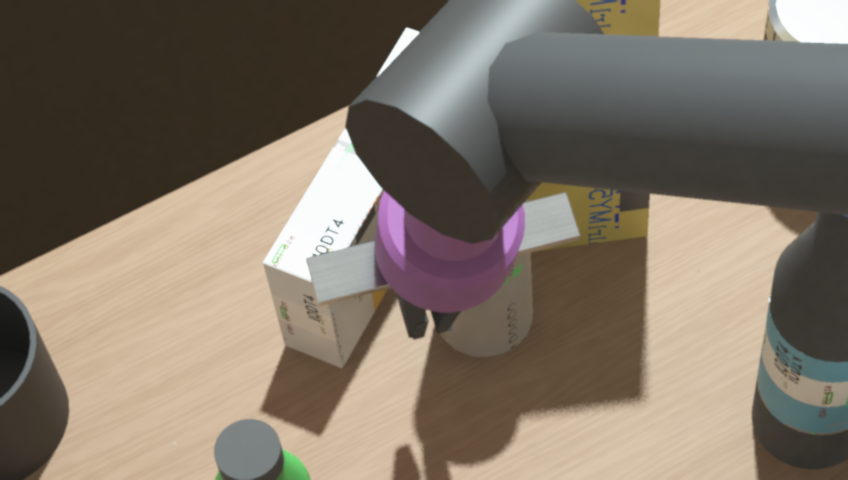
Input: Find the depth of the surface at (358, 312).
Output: approximately 1.031 m
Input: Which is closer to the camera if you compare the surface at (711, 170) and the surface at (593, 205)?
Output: the surface at (711, 170)
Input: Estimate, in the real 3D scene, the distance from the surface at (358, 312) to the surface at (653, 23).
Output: approximately 0.235 m
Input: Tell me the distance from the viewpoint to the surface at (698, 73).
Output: approximately 0.595 m
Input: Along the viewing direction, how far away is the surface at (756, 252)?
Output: approximately 1.061 m
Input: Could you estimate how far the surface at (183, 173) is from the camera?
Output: approximately 1.562 m
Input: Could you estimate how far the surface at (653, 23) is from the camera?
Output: approximately 0.912 m
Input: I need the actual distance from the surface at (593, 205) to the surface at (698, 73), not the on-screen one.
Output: approximately 0.444 m
